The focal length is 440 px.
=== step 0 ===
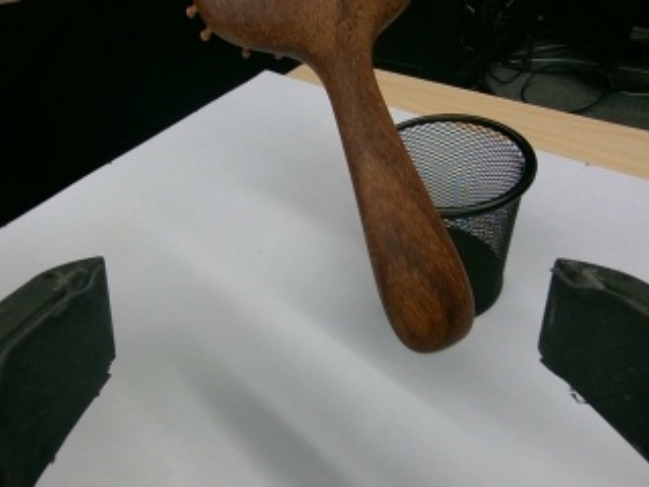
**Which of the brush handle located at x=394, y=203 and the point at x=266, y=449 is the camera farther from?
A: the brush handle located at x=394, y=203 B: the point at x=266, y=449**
B: the point at x=266, y=449

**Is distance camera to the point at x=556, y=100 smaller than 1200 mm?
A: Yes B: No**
B: No

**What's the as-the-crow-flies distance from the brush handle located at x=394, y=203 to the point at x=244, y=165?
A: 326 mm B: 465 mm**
A: 326 mm

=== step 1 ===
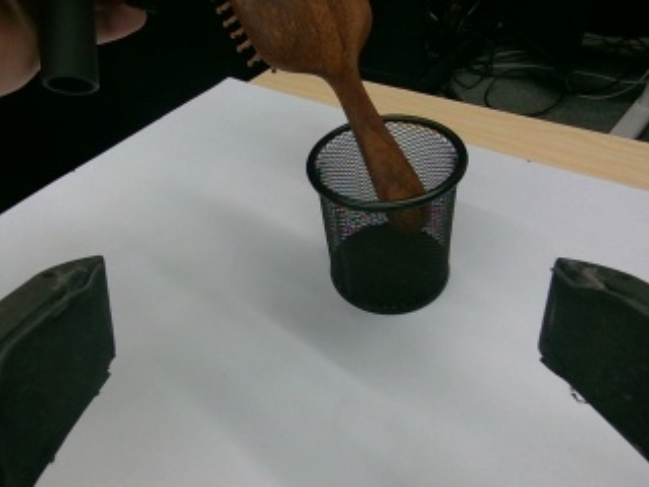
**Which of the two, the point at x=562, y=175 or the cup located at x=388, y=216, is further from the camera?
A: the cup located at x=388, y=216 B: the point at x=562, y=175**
B: the point at x=562, y=175

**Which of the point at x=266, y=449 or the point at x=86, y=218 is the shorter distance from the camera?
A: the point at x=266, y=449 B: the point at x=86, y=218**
A: the point at x=266, y=449

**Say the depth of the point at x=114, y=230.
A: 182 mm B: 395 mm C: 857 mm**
B: 395 mm

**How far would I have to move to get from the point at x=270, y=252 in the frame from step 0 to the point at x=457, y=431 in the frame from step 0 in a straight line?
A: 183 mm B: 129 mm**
A: 183 mm

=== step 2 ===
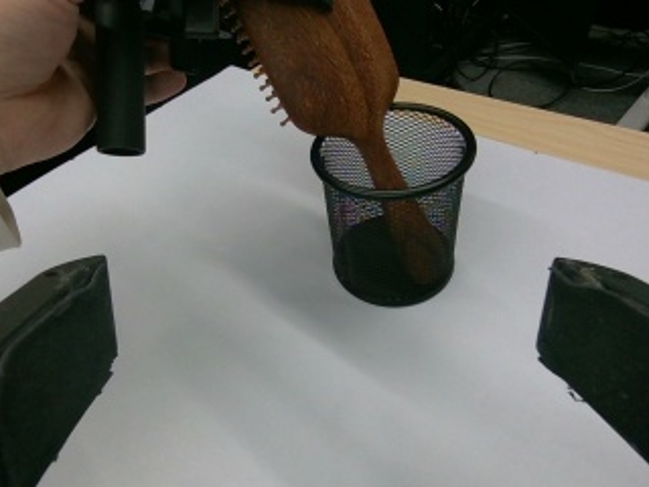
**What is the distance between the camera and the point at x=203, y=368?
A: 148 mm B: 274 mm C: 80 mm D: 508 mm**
B: 274 mm

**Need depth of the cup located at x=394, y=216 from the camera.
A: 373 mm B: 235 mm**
B: 235 mm

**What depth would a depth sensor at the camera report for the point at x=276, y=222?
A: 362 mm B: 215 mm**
A: 362 mm

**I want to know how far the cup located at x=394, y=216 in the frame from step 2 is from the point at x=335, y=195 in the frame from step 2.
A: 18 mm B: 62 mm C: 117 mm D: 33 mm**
D: 33 mm

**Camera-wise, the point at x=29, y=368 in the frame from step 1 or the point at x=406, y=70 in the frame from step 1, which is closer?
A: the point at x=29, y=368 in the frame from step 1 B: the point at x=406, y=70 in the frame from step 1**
A: the point at x=29, y=368 in the frame from step 1

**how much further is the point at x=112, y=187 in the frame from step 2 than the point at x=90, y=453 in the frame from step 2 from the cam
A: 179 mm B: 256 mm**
A: 179 mm

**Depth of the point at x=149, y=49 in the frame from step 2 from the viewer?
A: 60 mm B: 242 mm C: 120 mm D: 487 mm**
B: 242 mm

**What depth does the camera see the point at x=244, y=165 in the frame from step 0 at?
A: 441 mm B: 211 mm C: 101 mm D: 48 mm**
A: 441 mm

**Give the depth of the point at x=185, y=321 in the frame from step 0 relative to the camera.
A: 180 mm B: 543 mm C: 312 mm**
C: 312 mm

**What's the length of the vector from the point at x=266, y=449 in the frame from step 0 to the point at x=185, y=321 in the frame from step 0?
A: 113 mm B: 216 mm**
A: 113 mm

